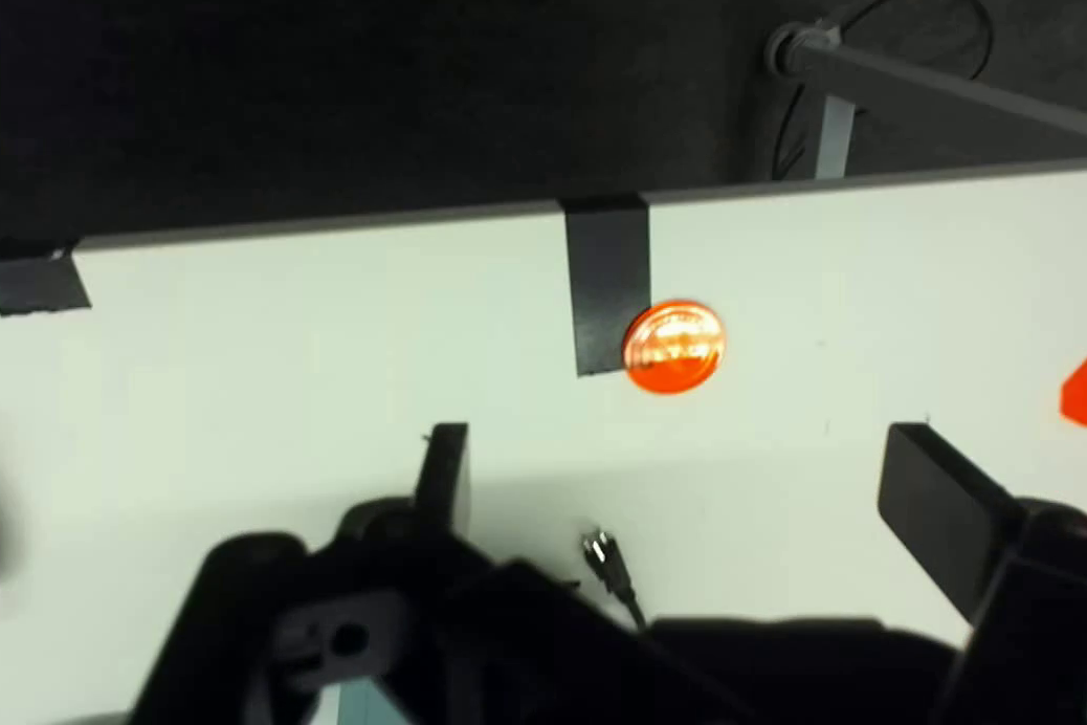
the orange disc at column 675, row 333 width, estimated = 0.067 m
